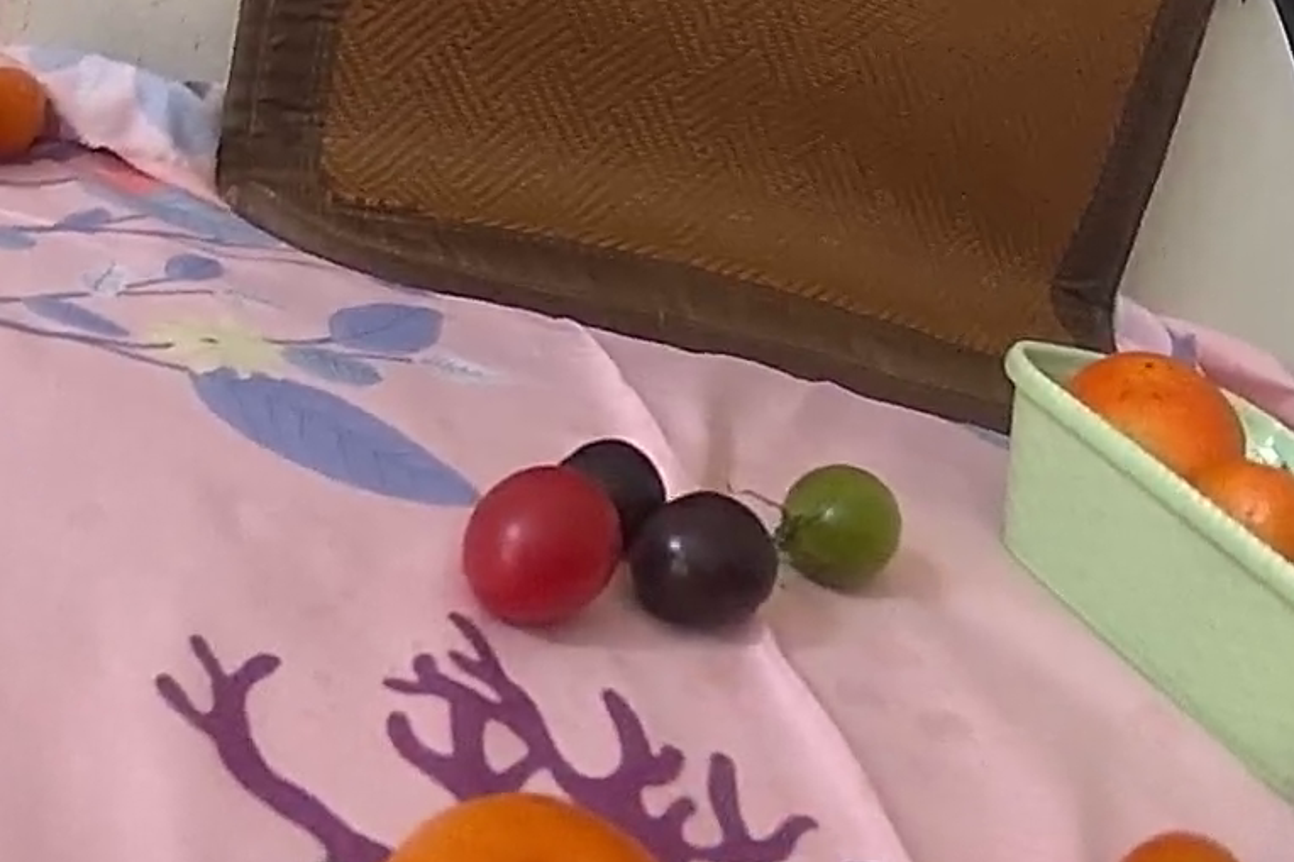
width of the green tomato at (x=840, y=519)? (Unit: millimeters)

29

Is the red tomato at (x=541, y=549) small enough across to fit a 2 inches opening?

yes

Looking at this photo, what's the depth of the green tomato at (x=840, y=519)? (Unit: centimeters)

28.9

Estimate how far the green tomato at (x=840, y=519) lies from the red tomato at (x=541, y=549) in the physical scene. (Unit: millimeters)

90

